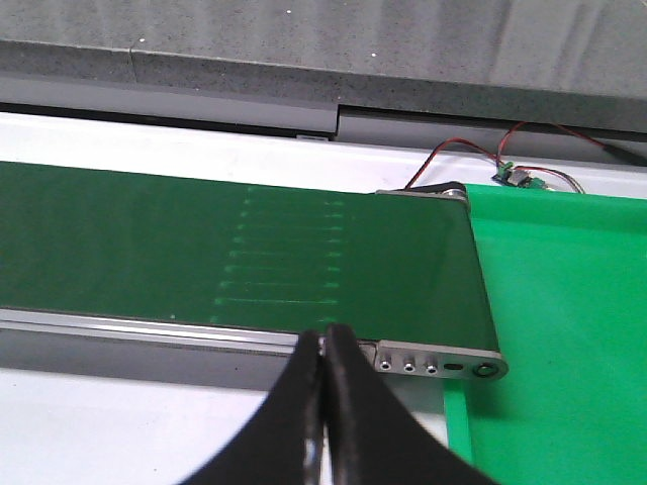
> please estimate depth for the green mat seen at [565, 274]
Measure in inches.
About 16.4 inches
